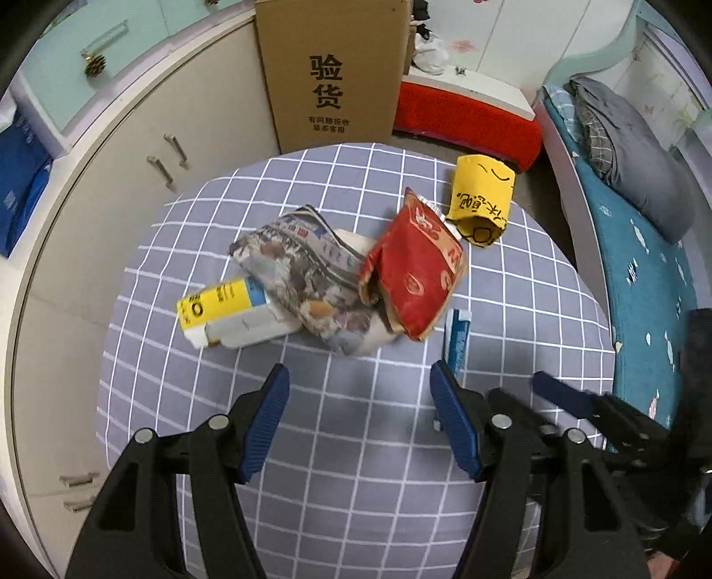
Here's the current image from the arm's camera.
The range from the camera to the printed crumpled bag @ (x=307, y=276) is 183 mm.
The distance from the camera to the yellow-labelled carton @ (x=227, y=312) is 183 mm.
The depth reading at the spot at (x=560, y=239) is 1114 mm.
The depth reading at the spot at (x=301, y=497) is 178 mm.
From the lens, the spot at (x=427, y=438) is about 198 mm away.
